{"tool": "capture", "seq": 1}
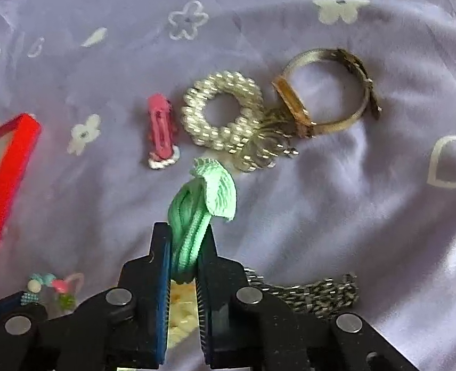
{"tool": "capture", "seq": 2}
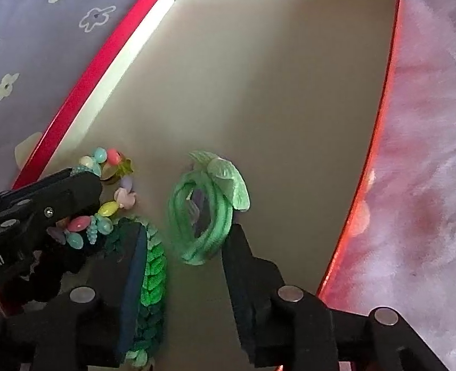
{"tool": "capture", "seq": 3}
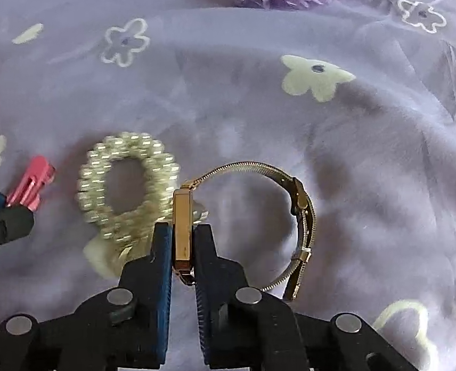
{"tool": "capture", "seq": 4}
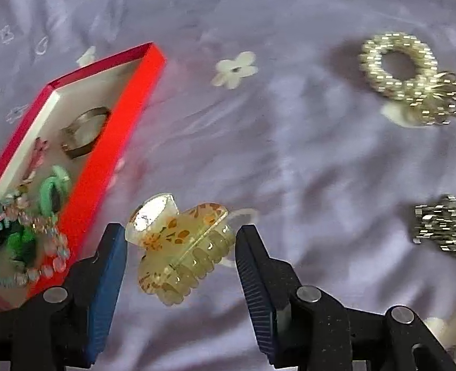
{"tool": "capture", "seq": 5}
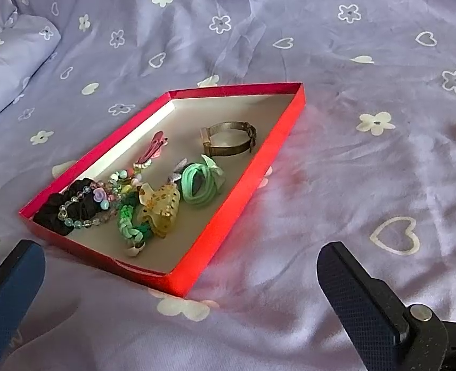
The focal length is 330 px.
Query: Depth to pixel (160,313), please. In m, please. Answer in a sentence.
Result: Pixel (160,313) lies at roughly 0.173 meters from the camera.
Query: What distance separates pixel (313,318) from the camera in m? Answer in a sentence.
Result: Judging by eye, pixel (313,318) is 0.174 meters from the camera.
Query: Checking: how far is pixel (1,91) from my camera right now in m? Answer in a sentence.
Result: The camera is separated from pixel (1,91) by 0.594 meters.
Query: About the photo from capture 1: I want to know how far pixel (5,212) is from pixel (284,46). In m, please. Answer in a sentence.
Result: The distance of pixel (5,212) from pixel (284,46) is about 0.297 meters.
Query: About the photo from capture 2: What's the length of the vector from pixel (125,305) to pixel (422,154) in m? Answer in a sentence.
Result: The 3D distance between pixel (125,305) and pixel (422,154) comes to 0.134 meters.
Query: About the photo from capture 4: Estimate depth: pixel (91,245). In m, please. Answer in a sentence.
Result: Pixel (91,245) is at a depth of 0.230 meters.
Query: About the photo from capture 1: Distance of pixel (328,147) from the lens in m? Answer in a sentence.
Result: Looking through the camera, pixel (328,147) is about 0.179 meters away.
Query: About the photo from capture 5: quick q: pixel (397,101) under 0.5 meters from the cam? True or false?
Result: true
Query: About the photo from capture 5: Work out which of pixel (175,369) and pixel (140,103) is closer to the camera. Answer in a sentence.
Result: Comparing pixel (175,369) with pixel (140,103), the nearer to the camera is pixel (175,369).
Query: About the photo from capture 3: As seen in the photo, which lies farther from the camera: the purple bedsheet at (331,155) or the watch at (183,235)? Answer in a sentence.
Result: Checking the purple bedsheet at (331,155) against the watch at (183,235), the farther from the camera turns out to be the purple bedsheet.
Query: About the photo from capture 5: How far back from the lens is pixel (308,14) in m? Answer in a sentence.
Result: Judging by eye, pixel (308,14) is 0.521 meters from the camera.
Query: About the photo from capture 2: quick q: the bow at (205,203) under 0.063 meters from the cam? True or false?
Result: false
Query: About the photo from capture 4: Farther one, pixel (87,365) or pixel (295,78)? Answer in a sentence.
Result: Checking pixel (87,365) against pixel (295,78), the farther from the camera turns out to be pixel (295,78).
